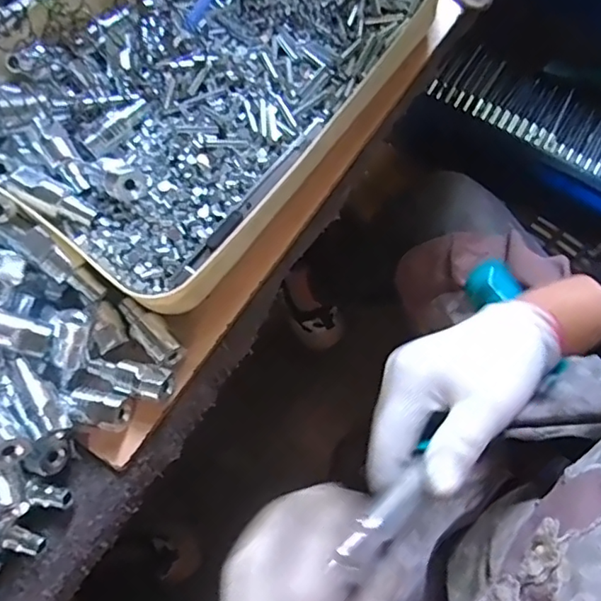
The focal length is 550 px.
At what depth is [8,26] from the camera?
1.312 ft

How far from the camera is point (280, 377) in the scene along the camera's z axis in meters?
0.916

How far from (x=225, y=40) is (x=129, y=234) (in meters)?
0.167

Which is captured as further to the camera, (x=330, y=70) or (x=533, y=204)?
(x=533, y=204)

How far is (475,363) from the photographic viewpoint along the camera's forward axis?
0.281 m

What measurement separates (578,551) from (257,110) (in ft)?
1.057

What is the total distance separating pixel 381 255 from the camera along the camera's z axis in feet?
3.585

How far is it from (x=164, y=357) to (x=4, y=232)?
0.125 m

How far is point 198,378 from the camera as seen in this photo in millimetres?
366

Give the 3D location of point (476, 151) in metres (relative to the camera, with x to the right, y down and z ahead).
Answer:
(0.222, -0.184, 0.674)

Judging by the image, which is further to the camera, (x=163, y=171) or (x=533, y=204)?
(x=533, y=204)

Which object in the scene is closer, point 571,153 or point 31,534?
point 31,534

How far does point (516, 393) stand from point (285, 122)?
22.6cm

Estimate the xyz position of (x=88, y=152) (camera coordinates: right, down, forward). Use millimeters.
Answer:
(-134, -95, 389)

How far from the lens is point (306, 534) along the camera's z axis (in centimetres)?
20.9

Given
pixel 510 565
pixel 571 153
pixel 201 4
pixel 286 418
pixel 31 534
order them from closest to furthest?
pixel 510 565 → pixel 31 534 → pixel 201 4 → pixel 571 153 → pixel 286 418

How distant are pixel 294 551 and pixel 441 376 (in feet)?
0.391

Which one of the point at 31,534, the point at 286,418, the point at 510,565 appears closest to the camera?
the point at 510,565

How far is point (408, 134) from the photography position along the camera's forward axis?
0.749 meters

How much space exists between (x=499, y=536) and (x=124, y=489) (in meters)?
0.244

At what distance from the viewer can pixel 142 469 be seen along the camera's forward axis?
0.356 m

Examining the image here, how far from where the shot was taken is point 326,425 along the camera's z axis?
917 mm

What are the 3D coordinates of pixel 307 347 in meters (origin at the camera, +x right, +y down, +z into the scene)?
(0.017, 0.081, 0.933)
